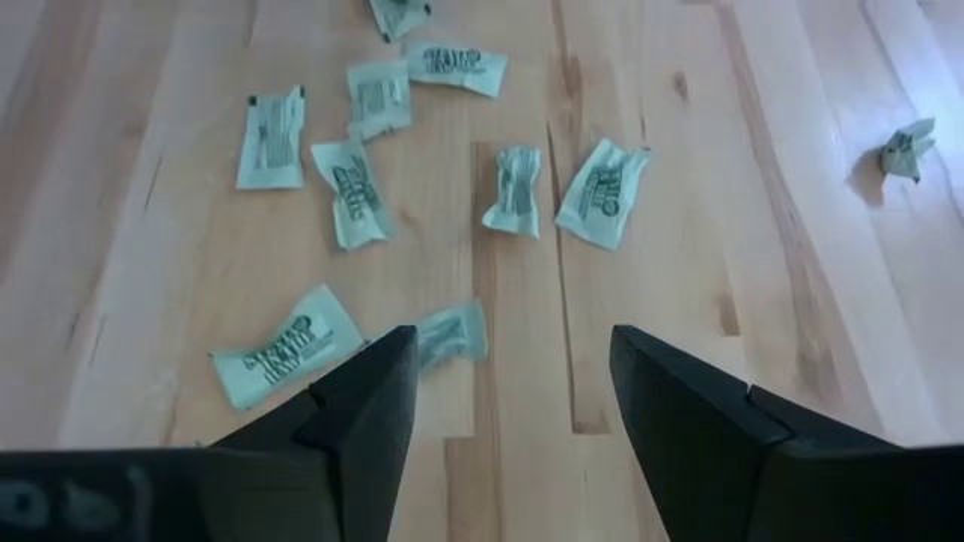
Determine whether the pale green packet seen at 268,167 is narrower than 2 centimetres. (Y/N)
N
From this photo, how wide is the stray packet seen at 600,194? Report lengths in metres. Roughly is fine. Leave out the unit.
0.03
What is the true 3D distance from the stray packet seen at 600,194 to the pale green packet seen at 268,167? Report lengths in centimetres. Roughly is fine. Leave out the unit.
17
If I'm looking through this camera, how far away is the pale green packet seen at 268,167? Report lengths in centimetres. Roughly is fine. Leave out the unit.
26
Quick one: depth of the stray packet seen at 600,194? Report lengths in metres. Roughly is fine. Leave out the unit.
0.25
